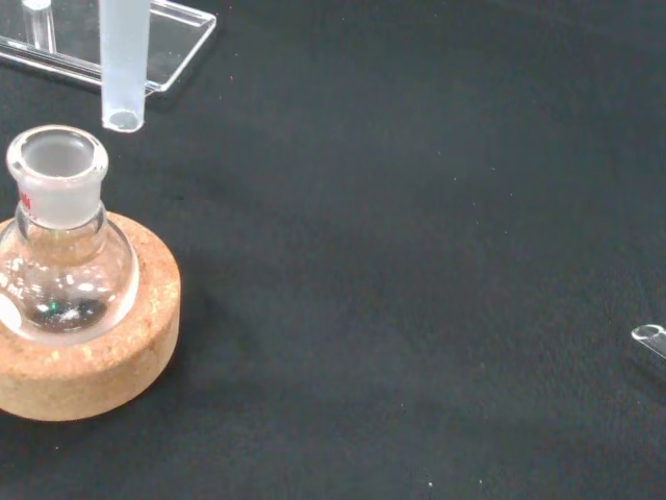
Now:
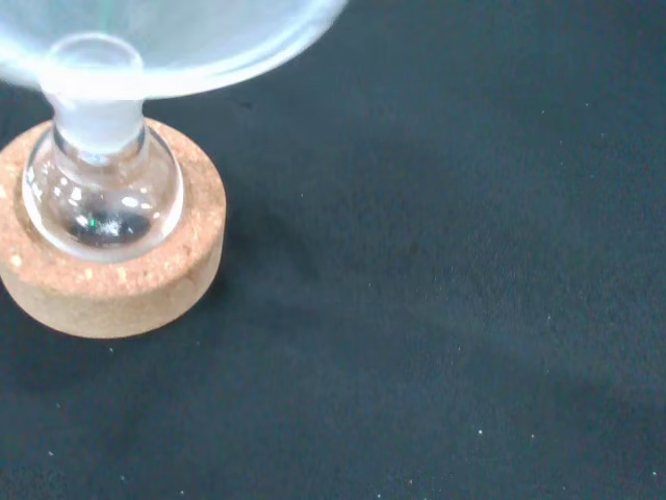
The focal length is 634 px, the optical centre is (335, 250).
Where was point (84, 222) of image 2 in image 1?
[45, 309]
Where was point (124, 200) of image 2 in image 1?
[81, 285]
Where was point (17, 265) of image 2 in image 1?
out of view
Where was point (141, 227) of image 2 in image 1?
[99, 310]
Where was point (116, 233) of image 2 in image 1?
[77, 316]
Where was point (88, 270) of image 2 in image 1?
[55, 352]
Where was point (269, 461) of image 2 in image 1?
out of view
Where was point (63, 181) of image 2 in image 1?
[26, 269]
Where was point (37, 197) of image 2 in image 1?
[1, 290]
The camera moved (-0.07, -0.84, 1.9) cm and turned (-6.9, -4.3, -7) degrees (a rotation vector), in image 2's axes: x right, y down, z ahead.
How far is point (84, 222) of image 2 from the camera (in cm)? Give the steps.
In image 1: (45, 309)
Lens distortion: small
Corrected for the turn = (45, 309) rotated by (6.9, 4.3, 7) degrees = (101, 200)
Parallax in y = 200 - 222 = -22 px
Pixels from centre = 200 - 250 = -50 px
Depth = (focal length * move down - pixels from centre * move ahead) / parallax = (634 * (-0.84) - (-50) * 1.9) / (-22) = (-532.56 - (-95)) / (-22) = -437.56 / (-22) = 19.9 cm
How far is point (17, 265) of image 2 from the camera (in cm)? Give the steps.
In image 1: out of view, so can't triangulate
Depth by eye: about 18.9 cm
